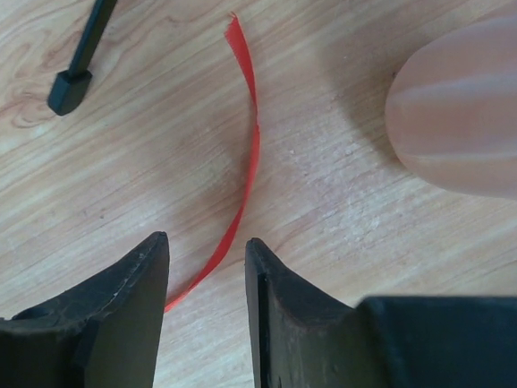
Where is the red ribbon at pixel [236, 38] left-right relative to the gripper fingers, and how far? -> right by 1.2 cm
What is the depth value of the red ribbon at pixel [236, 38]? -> 16.3 cm
